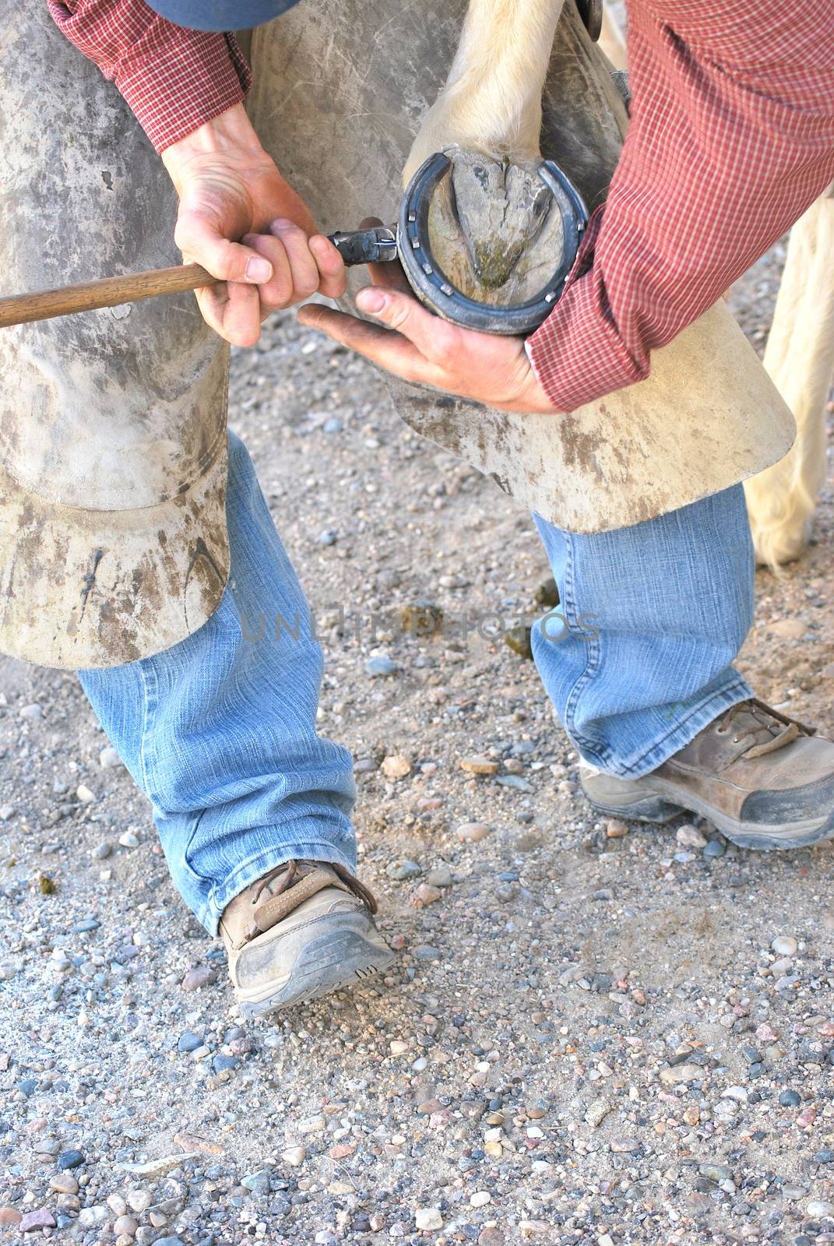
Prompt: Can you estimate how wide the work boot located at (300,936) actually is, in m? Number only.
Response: 0.12

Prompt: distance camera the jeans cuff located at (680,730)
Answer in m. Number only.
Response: 1.58

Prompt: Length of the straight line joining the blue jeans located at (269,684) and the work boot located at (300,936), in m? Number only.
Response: 0.20

